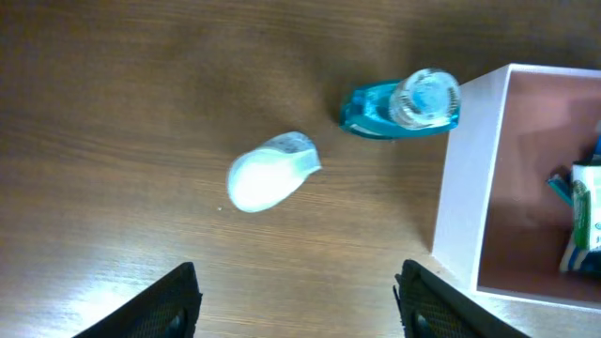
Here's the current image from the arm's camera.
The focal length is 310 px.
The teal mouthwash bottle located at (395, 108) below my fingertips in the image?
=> No.
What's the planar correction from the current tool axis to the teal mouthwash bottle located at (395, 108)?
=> 57 millimeters to the right and 26 millimeters up.
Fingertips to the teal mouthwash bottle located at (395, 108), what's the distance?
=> About 124 millimeters.
